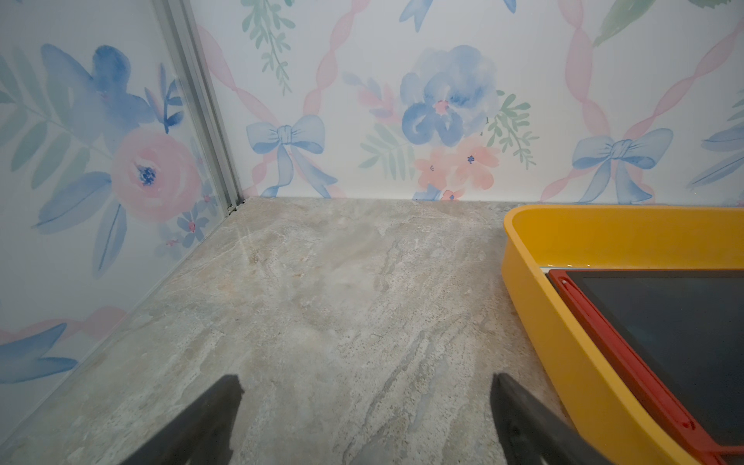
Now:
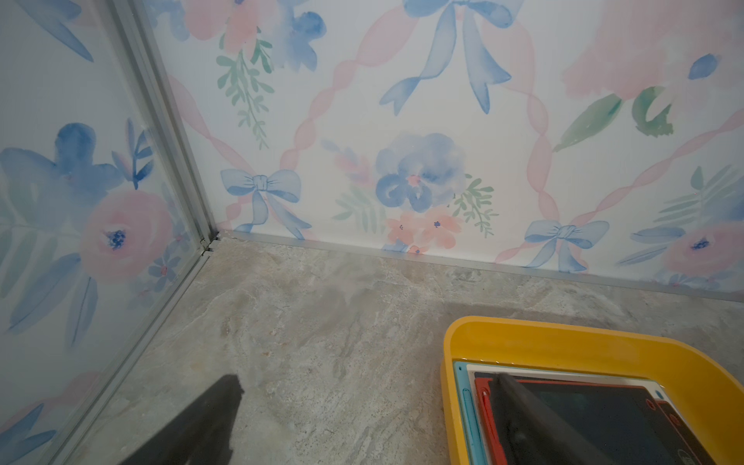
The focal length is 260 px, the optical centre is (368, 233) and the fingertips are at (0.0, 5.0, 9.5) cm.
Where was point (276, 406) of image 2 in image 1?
[313, 316]
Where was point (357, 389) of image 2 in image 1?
[405, 299]
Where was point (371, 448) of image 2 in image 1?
[430, 349]
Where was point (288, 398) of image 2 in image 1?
[326, 309]
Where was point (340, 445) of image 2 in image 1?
[392, 347]
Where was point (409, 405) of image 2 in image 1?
[470, 311]
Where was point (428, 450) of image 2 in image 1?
[504, 349]
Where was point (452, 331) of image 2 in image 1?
[510, 217]
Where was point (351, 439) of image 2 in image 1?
[404, 342]
